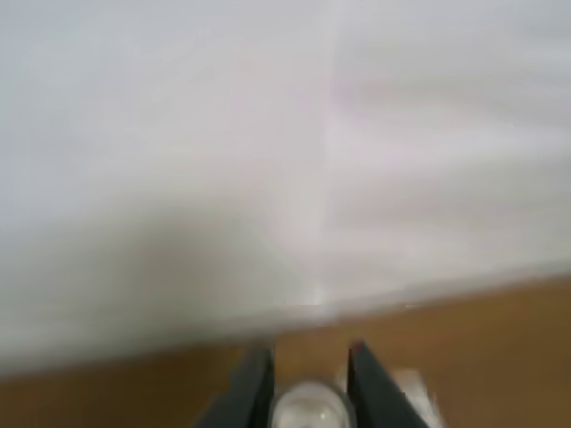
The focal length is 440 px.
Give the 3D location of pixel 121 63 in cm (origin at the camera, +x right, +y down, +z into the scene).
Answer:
(-10.9, -10.0, 29.8)

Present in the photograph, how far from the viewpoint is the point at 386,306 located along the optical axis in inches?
21.63

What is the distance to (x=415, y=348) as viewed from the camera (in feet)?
1.669

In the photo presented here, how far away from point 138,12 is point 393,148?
9.18 inches

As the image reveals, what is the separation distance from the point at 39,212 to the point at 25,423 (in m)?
0.233

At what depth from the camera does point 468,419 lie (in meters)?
0.451

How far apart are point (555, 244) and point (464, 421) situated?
26.3 centimetres

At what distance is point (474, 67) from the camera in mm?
344

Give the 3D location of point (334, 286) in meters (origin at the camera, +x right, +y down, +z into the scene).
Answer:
(0.060, 0.087, 0.534)

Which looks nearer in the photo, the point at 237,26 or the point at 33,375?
the point at 237,26

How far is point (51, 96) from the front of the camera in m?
0.307

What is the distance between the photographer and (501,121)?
0.390 metres

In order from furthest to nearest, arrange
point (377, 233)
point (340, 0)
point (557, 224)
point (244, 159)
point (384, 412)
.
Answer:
point (557, 224) > point (377, 233) > point (244, 159) > point (340, 0) > point (384, 412)

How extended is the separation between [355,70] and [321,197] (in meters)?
0.135

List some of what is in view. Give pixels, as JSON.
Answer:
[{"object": "whitish test tube", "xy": [311, 417]}]

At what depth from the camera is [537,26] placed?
12.82 inches

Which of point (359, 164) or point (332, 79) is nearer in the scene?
point (332, 79)

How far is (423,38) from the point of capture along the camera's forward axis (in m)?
0.319
